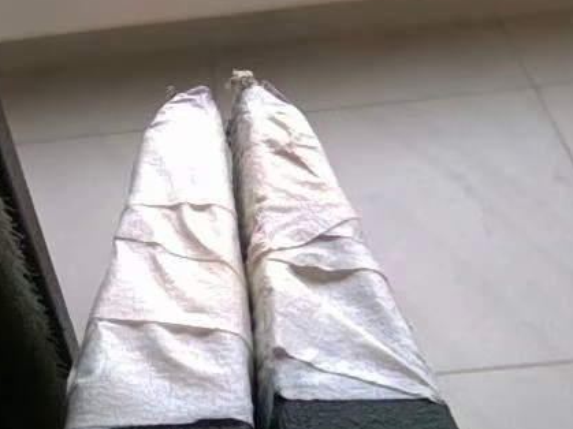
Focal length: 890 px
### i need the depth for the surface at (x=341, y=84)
approx. 5.8 feet

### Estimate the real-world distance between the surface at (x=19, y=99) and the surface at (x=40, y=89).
approx. 0.2 feet

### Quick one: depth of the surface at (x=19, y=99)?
approx. 5.6 feet

